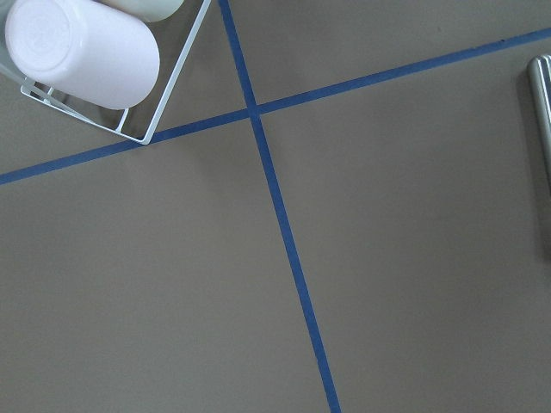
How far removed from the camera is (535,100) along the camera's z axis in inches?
15.51

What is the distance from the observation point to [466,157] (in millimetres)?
401

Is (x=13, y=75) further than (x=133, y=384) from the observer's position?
No

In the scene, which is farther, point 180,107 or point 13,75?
point 180,107

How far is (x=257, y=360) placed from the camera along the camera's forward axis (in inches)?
15.33

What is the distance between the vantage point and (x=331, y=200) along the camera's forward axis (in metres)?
0.398

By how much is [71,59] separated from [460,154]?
349mm

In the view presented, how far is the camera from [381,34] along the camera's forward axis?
40.7cm

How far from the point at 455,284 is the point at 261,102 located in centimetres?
26.4

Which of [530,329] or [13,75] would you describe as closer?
[13,75]

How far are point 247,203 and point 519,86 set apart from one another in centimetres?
30.0

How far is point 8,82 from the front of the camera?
40.3 centimetres

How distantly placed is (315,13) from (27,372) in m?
0.458

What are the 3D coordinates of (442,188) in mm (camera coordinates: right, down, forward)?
(166, -20, 399)

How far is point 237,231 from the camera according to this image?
0.396 meters

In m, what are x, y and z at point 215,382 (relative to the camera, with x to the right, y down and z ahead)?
(-0.058, 0.169, 0.388)

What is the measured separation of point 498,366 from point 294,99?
332 millimetres

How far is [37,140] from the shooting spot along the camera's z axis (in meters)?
0.400

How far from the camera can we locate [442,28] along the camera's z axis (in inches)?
16.06

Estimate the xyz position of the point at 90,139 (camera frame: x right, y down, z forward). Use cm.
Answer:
(-18.5, -6.9, 40.0)

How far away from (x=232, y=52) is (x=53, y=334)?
33.0cm
